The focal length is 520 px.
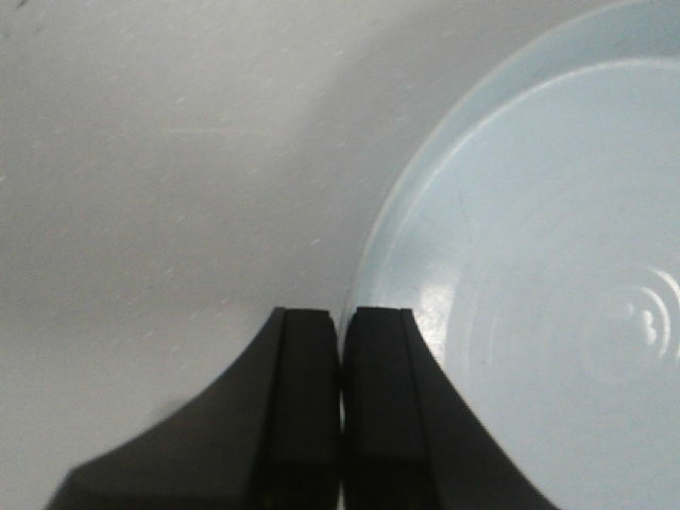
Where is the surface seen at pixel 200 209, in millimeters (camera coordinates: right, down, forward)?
(-36, -6, 135)

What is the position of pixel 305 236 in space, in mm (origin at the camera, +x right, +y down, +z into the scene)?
(-9, 1, 140)

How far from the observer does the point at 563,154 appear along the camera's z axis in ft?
0.456

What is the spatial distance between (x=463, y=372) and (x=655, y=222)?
0.215ft

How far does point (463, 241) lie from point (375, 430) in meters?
0.075

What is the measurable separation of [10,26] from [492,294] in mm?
136

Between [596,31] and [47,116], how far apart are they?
14.0 cm

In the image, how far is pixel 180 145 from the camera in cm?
13.2

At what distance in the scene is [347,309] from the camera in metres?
0.142

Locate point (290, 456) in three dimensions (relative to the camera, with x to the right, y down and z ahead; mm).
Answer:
(-7, 30, 71)

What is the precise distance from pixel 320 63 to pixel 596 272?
0.303 feet

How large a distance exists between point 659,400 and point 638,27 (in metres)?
0.102

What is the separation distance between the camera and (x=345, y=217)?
14.1 centimetres

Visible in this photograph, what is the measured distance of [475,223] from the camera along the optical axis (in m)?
0.139

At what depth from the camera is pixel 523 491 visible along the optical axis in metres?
0.064

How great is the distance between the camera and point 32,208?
12.8 centimetres

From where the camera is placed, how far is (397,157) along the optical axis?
0.142 m

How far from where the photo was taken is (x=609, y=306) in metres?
0.142
